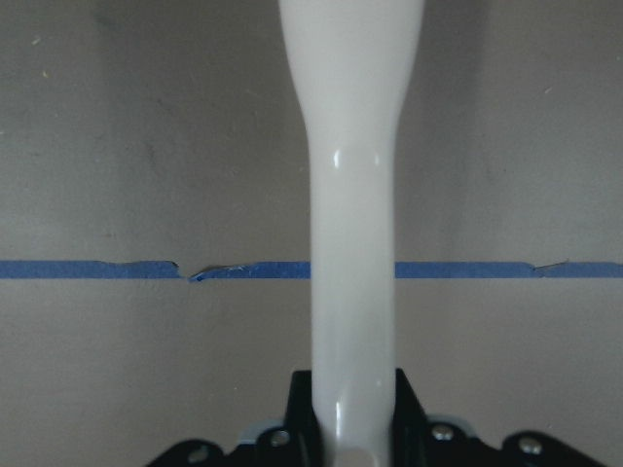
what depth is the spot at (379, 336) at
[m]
0.126
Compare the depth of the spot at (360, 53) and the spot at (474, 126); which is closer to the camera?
spot at (360, 53)
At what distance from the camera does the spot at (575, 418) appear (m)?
0.292
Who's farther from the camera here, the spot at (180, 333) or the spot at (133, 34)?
spot at (180, 333)
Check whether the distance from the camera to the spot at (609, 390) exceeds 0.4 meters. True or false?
False
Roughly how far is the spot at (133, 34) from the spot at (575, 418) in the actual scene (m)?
0.335
